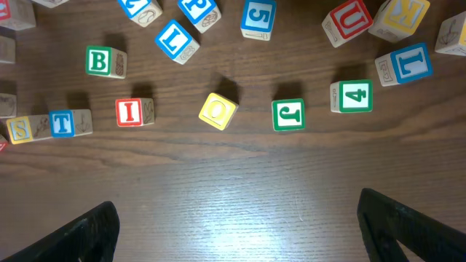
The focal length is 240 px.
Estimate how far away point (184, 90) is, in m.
0.273
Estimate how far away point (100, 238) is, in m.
0.083
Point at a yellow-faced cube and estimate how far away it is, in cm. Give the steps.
Location: (219, 108)
Edge pixels: (210, 125), (225, 98)
Span in the image = sqrt((225 - 210)**2 + (125 - 98)**2) = 31 px
True span ~ 3.0 cm
Depth = focal length * true span / span in the image = 240 * 3.0 / 31 = 23.2 cm
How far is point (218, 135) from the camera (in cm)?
27.4
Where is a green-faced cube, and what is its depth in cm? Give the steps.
Location: (350, 92)
Edge pixels: (351, 81), (351, 112)
Span in the image = 112 - 81 = 31 px
True span ~ 2.9 cm
Depth = focal length * true span / span in the image = 240 * 2.9 / 31 = 22.5 cm
